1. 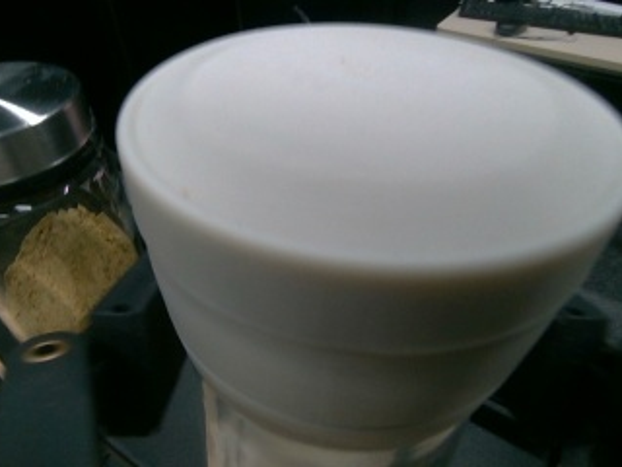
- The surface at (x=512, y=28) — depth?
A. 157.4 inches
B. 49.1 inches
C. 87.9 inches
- B. 49.1 inches
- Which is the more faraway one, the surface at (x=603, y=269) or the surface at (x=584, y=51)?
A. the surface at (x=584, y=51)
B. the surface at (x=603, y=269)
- B. the surface at (x=603, y=269)
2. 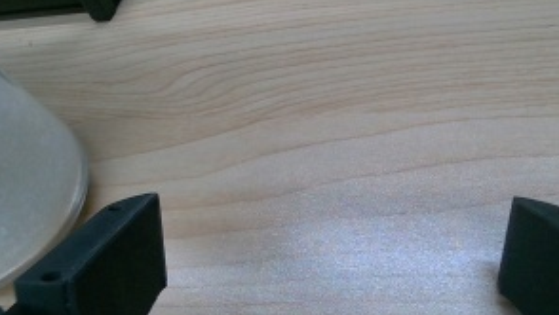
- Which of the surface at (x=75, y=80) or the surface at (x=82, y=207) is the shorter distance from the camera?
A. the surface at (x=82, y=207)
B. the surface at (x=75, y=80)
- A. the surface at (x=82, y=207)
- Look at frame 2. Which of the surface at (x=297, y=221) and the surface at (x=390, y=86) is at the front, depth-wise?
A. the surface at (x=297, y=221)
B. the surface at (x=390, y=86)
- A. the surface at (x=297, y=221)
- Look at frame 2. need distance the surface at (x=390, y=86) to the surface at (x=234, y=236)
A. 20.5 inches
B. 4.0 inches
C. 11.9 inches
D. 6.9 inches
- B. 4.0 inches
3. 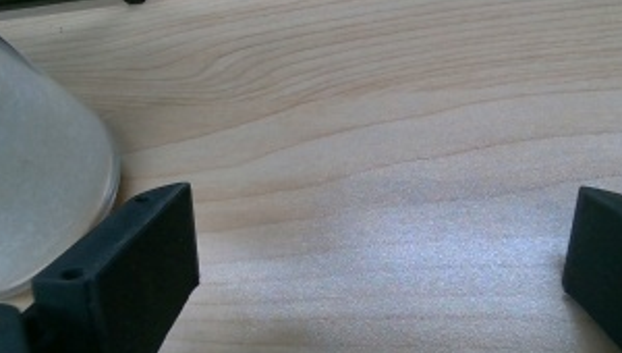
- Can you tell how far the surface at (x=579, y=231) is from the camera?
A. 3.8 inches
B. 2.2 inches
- A. 3.8 inches
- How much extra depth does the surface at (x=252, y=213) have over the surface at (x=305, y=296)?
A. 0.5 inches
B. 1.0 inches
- B. 1.0 inches
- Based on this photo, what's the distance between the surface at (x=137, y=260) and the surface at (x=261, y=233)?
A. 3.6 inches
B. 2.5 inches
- A. 3.6 inches
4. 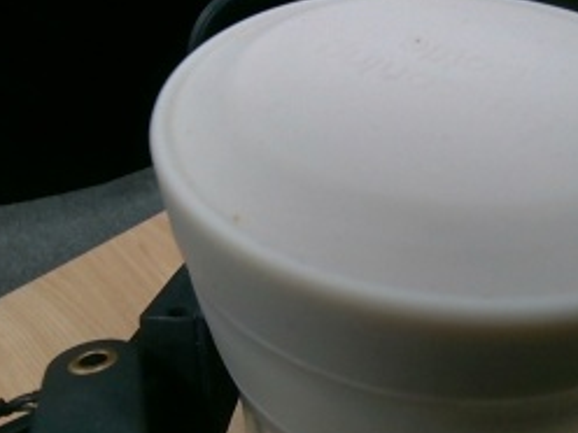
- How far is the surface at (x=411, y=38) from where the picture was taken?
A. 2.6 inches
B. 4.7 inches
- A. 2.6 inches
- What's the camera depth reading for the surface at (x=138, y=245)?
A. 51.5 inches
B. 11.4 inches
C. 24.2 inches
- C. 24.2 inches
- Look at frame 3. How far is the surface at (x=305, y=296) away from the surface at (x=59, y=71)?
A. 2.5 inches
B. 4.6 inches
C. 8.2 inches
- C. 8.2 inches
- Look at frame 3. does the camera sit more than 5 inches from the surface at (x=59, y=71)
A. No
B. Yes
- B. Yes
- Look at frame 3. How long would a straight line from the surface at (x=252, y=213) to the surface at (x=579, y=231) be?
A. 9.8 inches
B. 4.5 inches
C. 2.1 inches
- B. 4.5 inches
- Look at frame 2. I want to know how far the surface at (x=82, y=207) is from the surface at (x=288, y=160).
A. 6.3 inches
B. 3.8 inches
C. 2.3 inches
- B. 3.8 inches
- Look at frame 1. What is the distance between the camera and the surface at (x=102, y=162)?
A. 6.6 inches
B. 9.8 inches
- A. 6.6 inches
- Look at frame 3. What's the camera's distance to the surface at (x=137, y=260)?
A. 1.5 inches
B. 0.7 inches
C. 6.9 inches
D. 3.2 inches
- D. 3.2 inches
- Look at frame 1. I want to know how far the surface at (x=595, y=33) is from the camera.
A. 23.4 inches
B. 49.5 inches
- B. 49.5 inches
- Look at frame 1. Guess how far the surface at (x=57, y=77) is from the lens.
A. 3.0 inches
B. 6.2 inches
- B. 6.2 inches
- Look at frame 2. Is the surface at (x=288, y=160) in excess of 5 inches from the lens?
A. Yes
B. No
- A. Yes
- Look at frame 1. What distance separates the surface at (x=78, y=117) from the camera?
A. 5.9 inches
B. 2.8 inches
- A. 5.9 inches
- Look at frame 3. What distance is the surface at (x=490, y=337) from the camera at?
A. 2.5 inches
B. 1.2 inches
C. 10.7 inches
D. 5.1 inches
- D. 5.1 inches
